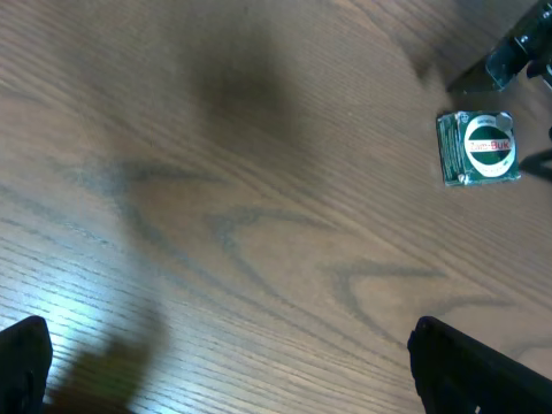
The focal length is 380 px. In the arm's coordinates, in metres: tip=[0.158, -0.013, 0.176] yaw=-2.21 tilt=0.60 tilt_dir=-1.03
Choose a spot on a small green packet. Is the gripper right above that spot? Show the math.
Small green packet: pixel (478, 151)
Where the gripper would land: (162, 275)
Gap right in the picture ≈ 0.273 m
Gap up in the picture ≈ 0.106 m
Picture right, in the arm's axes = (cos(yaw), sin(yaw)) = (cos(-2.21), sin(-2.21)) = (-0.597, -0.803)
Picture up, in the arm's axes = (-sin(yaw), cos(yaw)) = (0.803, -0.597)
Move = gap right × picture right + gap up × picture up = 0.273 × (-0.597, -0.803) + 0.106 × (0.803, -0.597) = (-0.078, -0.283) m
Target = tip + move = (0.158, -0.013) + (-0.078, -0.283) = (0.080, -0.296) m
Distance to move = √((-0.078)² + (-0.283)²) = 0.294 m
Lined up (within 0.02 m)? 0.294 ≥ 0.02, so no
